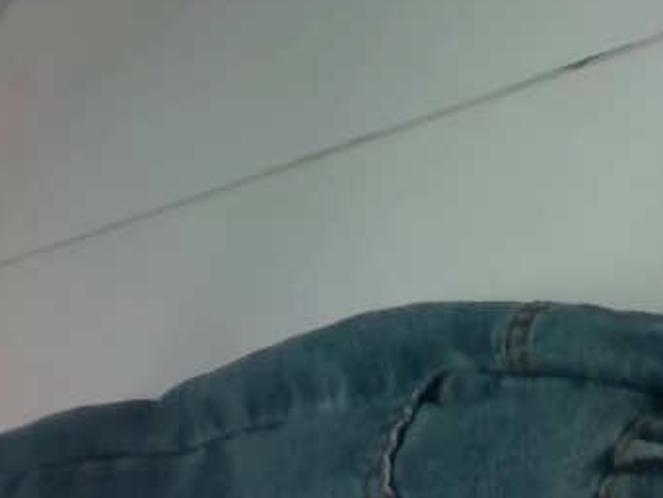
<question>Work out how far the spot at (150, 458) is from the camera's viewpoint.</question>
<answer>Its depth is about 17.2 in.</answer>
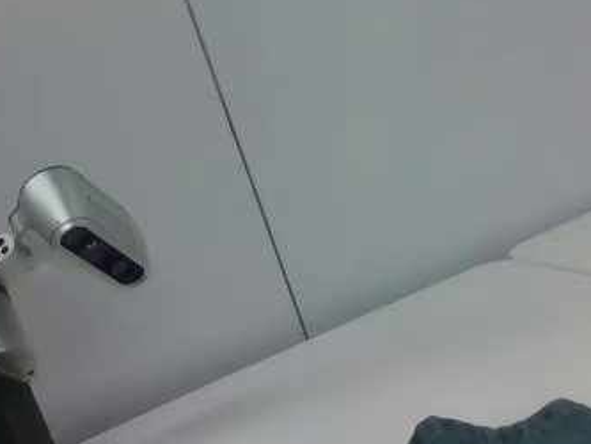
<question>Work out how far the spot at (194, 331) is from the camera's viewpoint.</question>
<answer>Its depth is about 37.4 in.</answer>
